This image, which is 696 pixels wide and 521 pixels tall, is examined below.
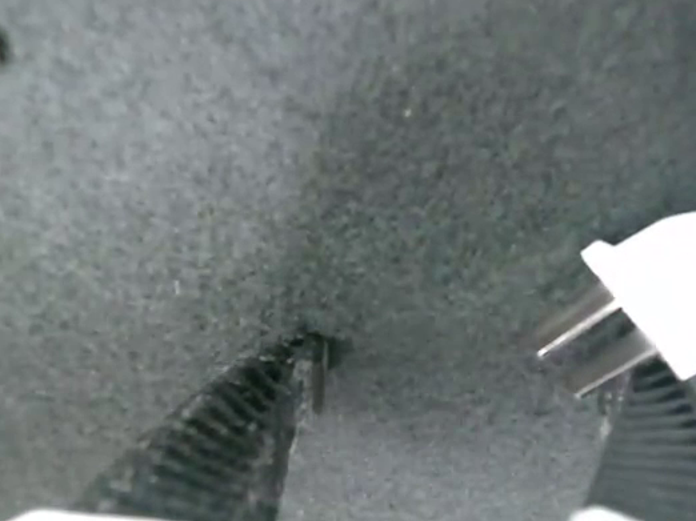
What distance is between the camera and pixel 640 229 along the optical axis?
0.10 meters

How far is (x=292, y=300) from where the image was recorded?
0.353 feet

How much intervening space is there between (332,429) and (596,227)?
67 millimetres

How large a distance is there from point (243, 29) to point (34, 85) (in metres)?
0.03

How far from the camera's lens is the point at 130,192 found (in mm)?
96

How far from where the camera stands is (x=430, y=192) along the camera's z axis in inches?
3.68

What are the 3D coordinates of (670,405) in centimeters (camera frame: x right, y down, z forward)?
(5.2, 2.3, 9.7)

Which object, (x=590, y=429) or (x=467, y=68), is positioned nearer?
(x=467, y=68)

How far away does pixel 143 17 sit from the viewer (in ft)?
0.26

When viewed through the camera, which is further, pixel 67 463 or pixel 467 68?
pixel 67 463

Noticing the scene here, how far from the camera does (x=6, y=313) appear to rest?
0.373ft

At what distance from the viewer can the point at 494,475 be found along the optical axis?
0.13 meters

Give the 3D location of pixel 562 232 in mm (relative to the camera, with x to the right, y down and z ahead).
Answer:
(34, -4, 96)

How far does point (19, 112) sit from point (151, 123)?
0.02 m

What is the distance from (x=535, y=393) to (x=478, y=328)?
2.1cm

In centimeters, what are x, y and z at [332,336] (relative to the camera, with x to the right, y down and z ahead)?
(-0.3, 1.4, 11.2)

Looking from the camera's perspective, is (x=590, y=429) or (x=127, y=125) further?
(x=590, y=429)

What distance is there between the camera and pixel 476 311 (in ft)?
0.35

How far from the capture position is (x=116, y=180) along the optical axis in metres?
0.10

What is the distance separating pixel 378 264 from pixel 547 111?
3.6 cm
